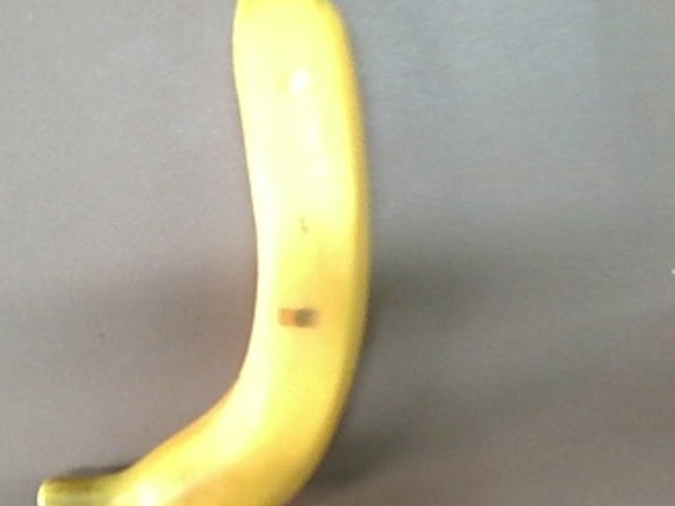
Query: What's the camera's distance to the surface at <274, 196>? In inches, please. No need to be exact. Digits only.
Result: 9
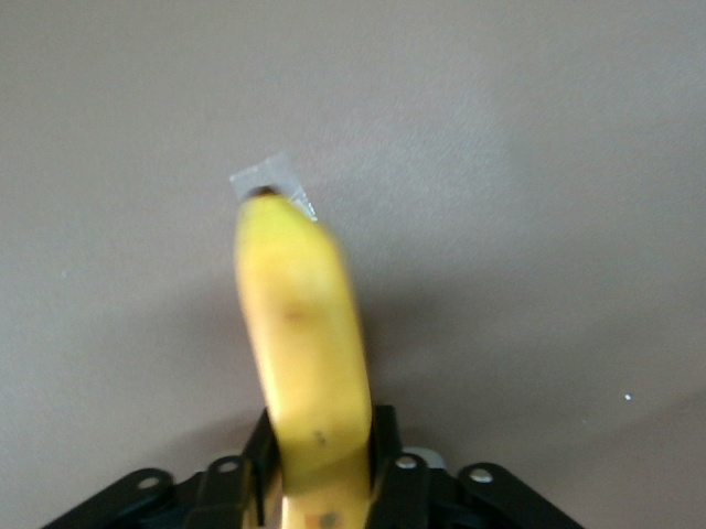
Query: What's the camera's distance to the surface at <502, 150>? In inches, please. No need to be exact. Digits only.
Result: 6
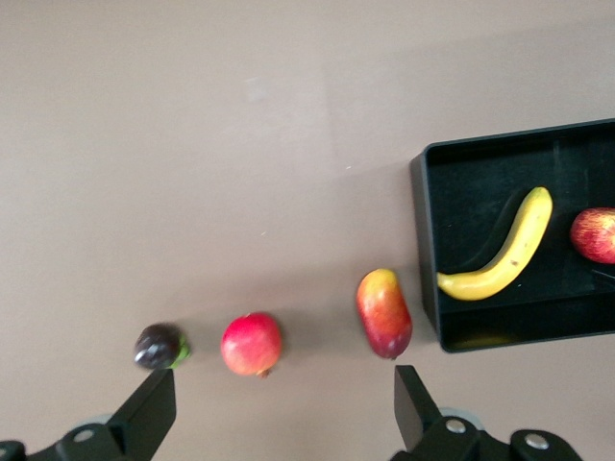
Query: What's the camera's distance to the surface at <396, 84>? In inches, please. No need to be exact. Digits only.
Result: 19
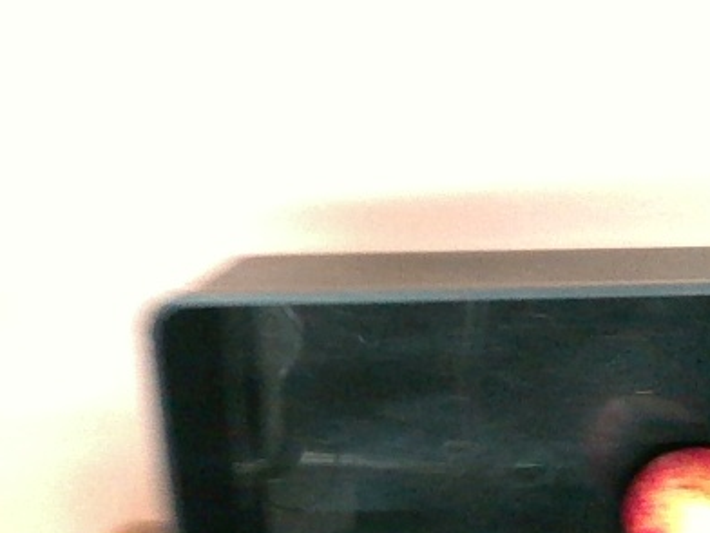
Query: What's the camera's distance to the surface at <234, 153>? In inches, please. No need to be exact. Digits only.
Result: 13
